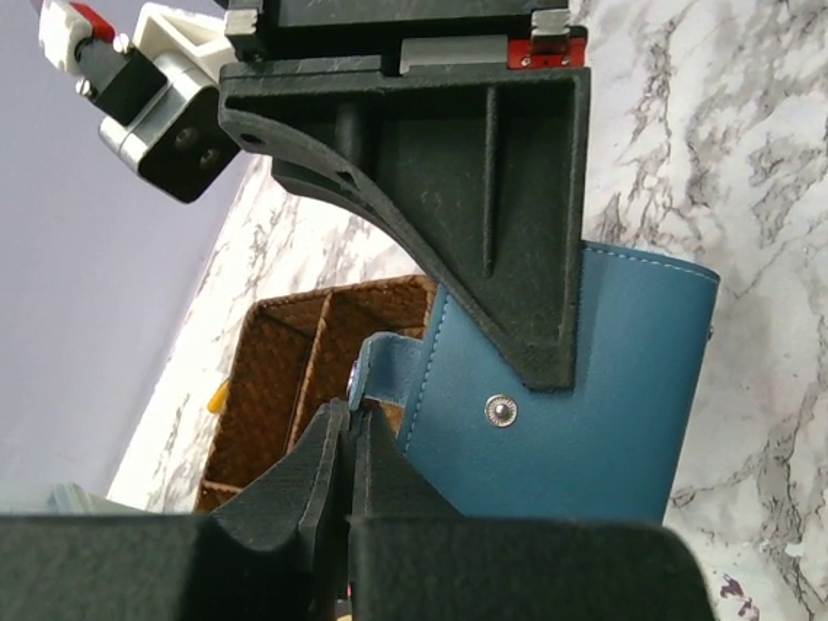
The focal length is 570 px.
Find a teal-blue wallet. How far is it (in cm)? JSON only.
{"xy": [507, 450], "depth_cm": 15.4}
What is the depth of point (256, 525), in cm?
7.3
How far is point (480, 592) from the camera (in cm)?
3.1
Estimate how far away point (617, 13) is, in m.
0.441
